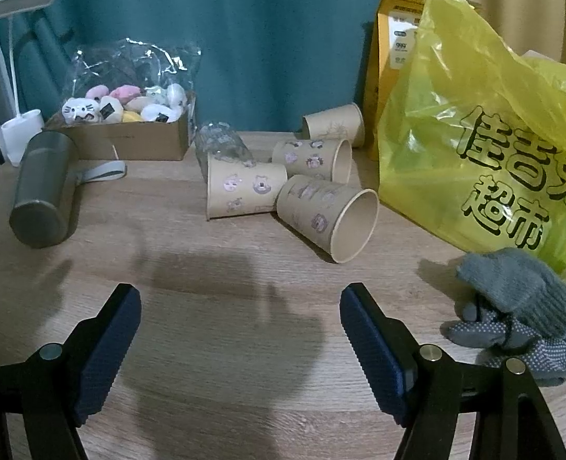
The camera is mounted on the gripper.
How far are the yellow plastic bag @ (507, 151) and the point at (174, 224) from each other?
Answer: about 37.1 cm
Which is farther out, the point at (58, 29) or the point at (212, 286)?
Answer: the point at (58, 29)
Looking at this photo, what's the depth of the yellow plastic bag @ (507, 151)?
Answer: about 27.4 cm
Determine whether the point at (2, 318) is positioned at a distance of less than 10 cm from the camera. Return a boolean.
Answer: false
